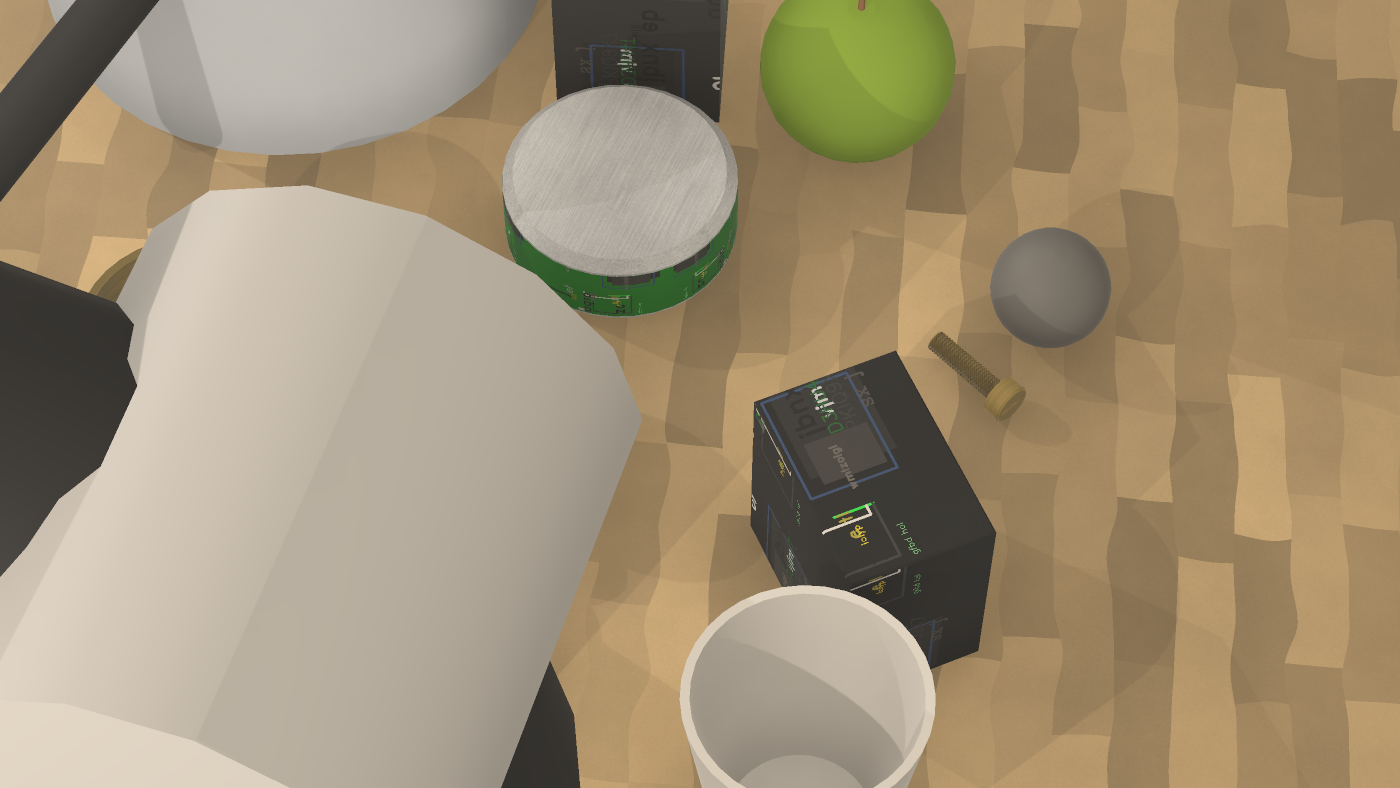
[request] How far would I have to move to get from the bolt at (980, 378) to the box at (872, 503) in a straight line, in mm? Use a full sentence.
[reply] The Euclidean distance from the bolt at (980, 378) to the box at (872, 503) measures 125 mm.
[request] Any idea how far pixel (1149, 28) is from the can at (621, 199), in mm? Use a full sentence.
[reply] The distance separating pixel (1149, 28) and the can at (621, 199) is roughly 230 mm.
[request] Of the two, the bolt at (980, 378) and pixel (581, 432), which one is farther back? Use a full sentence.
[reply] From the camera's viewpoint, the farther of the bolt at (980, 378) and pixel (581, 432) is the bolt at (980, 378).
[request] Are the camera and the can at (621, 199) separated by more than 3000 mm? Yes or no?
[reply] no
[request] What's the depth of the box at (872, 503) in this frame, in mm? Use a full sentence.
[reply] The box at (872, 503) appears at a camera distance of 1064 mm.
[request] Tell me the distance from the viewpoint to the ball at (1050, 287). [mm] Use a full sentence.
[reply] The z-distance from the camera to the ball at (1050, 287) is 1161 mm.
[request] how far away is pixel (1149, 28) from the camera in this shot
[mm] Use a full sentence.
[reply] Looking through the camera, pixel (1149, 28) is about 1273 mm away.
